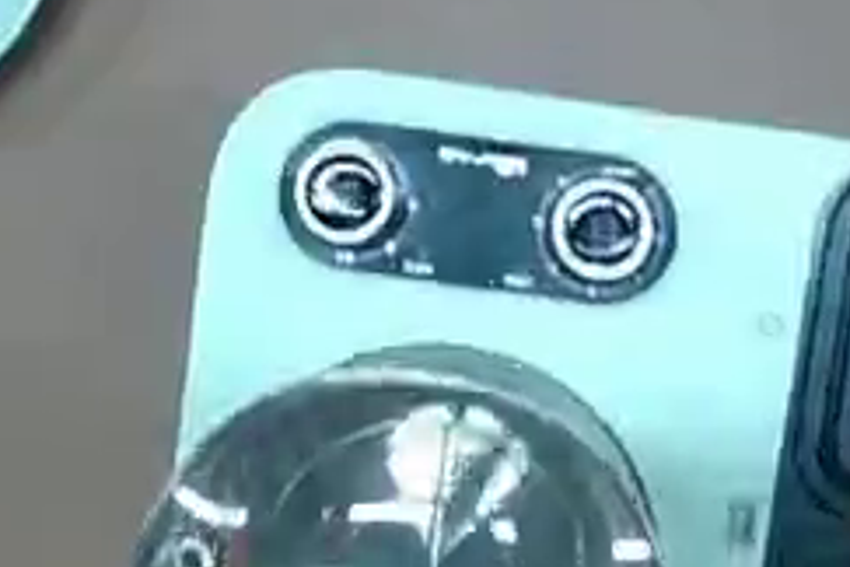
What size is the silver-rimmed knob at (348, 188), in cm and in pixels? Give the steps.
Real size ≈ 3.6 cm
Edge pixels: (348, 138), (348, 246)
Apparent size = 246 - 138 = 108 px
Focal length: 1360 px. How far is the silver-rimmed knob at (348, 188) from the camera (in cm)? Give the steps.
Distance from the camera = focal length · real size / apparent size = 1360 · 3.6 / 108 = 45.3 cm
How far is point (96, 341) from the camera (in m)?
0.520
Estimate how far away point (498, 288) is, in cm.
45.9
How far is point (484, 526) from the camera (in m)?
0.378
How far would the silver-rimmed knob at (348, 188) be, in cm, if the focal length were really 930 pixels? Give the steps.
Distance from the camera = focal length · real size / apparent size = 930 · 3.6 / 108 = 31.0 cm
